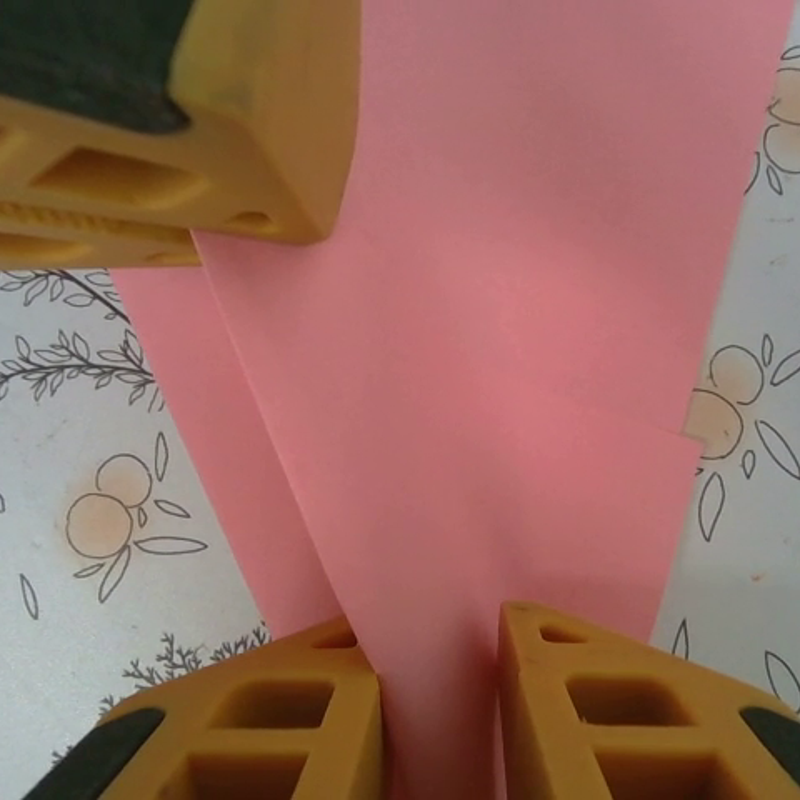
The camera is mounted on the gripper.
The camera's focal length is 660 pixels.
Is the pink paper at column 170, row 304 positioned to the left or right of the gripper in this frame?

left

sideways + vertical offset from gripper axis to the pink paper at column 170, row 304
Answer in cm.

left by 4.4 / up by 4.0

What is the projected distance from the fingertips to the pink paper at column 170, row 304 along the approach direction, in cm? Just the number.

3.1

